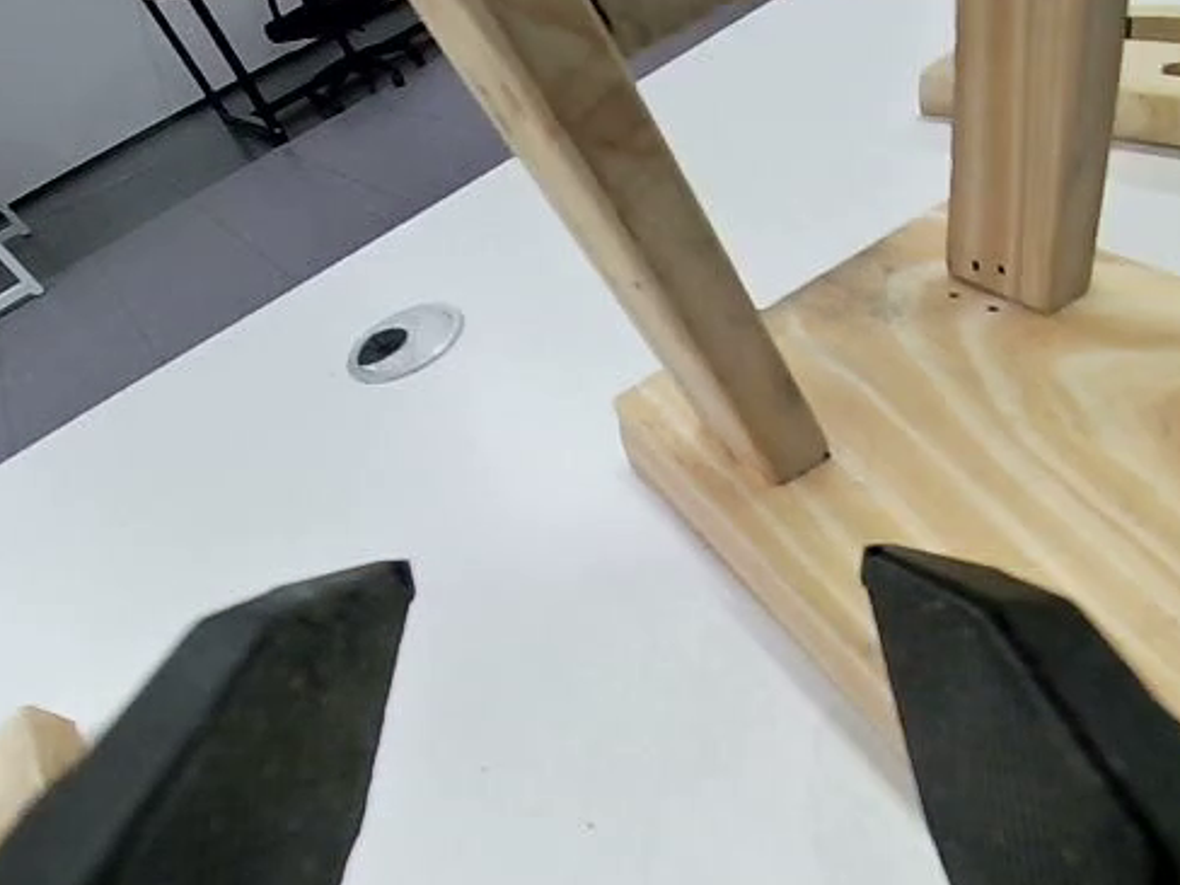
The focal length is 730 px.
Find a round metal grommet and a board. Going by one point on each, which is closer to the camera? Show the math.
Round metal grommet: at (417, 337), depth ~ 35.4 cm
Board: at (1120, 448), depth ~ 16.5 cm
Compare the depths: 16.5 < 35.4
Answer: board
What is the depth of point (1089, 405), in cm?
17.6
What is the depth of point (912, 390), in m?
0.197
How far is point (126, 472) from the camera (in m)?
0.348
